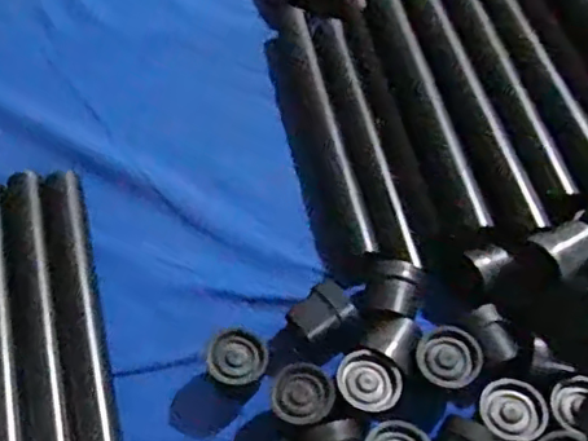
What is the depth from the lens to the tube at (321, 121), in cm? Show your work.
Edges: (282, 13), (361, 258)
Real span across the view ≈ 17.9 cm
Span in pixels = √((361 - 282)² + (258 - 13)²) = 257 px
Focal length ≈ 720 px
Distance = focal length × real span / span in pixels = 720 × 17.9 / 257 = 50.1 cm
